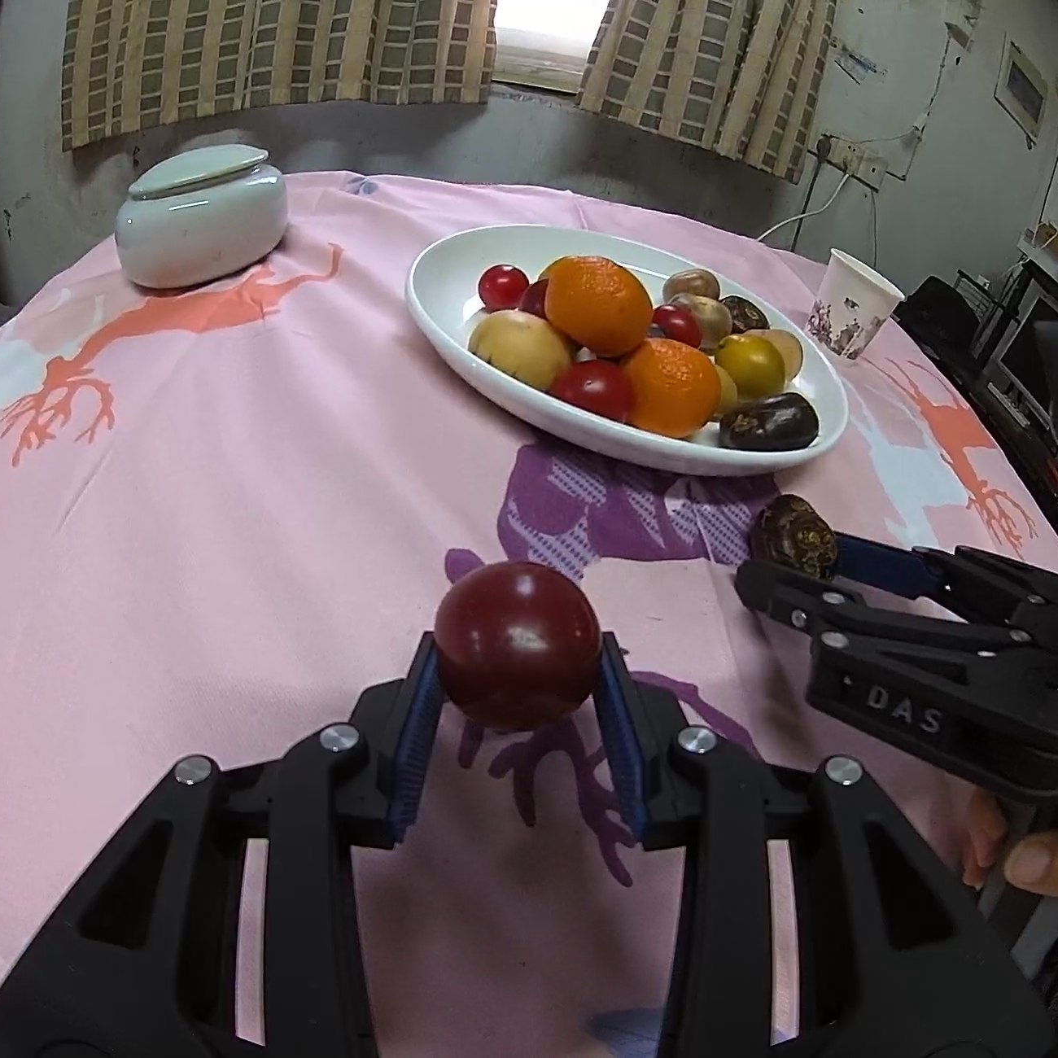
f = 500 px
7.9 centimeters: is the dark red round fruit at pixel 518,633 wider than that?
No

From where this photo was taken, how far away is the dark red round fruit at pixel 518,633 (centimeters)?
9.9 centimeters

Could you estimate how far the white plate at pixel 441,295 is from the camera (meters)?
0.253 meters

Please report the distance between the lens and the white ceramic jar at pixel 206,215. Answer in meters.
0.232 meters

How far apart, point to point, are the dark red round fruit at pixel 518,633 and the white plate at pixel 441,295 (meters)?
0.214 meters

